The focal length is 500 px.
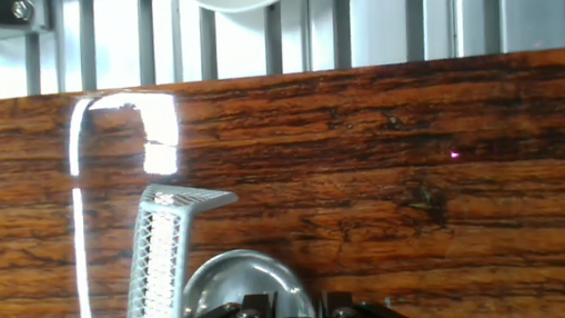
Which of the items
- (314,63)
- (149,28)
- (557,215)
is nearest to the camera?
(557,215)

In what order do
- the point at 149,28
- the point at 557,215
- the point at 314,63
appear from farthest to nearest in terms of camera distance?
1. the point at 149,28
2. the point at 314,63
3. the point at 557,215

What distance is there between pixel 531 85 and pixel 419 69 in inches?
2.26

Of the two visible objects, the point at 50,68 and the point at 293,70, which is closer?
the point at 293,70

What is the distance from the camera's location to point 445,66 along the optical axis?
10.47 inches

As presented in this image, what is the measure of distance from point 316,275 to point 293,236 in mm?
26

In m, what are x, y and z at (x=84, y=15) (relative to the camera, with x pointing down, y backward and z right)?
(-0.090, -0.323, -0.124)

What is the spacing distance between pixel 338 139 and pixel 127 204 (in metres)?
0.137

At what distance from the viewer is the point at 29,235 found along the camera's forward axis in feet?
1.094

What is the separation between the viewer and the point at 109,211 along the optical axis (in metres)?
0.319

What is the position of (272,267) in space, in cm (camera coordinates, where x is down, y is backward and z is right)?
(6.0, -27.7, -0.5)

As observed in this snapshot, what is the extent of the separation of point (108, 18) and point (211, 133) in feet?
0.326

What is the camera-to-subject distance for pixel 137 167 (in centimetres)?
31.4

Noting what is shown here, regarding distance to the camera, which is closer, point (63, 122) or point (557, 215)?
point (557, 215)

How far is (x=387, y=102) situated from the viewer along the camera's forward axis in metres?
0.274

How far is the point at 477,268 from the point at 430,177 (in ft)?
0.177

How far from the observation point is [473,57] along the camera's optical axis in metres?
0.262

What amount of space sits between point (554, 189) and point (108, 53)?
269 mm

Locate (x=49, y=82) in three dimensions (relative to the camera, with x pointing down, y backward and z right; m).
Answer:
(-0.048, -0.330, -0.148)

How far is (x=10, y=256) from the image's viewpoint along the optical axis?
33.7 cm

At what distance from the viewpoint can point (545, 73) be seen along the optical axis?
0.831ft

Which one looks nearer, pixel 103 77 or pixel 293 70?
pixel 293 70

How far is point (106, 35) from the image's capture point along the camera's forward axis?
0.319m
